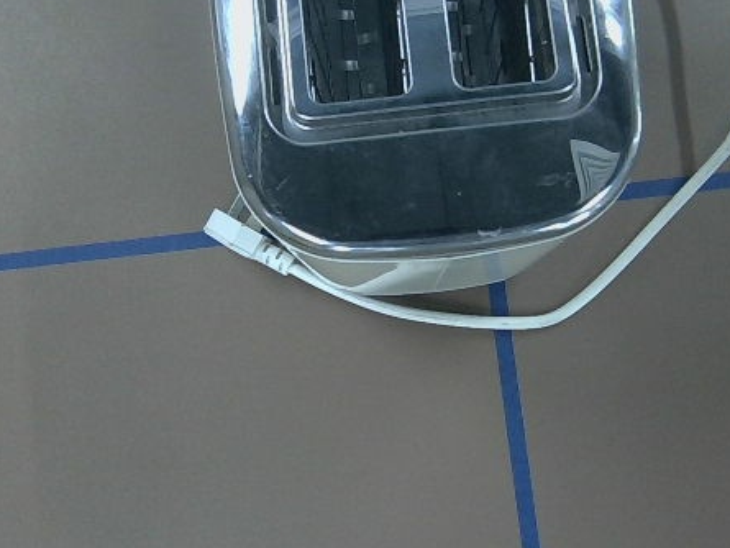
<question>Is it the point at (556, 92) or the point at (246, 484) that's closer to the camera?</question>
<answer>point at (556, 92)</answer>
<question>Which is nearer in depth, the point at (356, 191) or the point at (415, 445)?</question>
<answer>point at (356, 191)</answer>
<question>Which object lies further away from the lens, the point at (565, 319) or the point at (581, 158)?</question>
<answer>point at (565, 319)</answer>
<question>Quick check: how far is the point at (581, 158) from the point at (246, 484) (cm)? A rough figure will do. Digits only.</question>
<answer>28</answer>
<question>Estimate how far from the lens the point at (356, 261) is. Answer in cm. A rough figure will do. Digits only.</question>
<answer>28</answer>
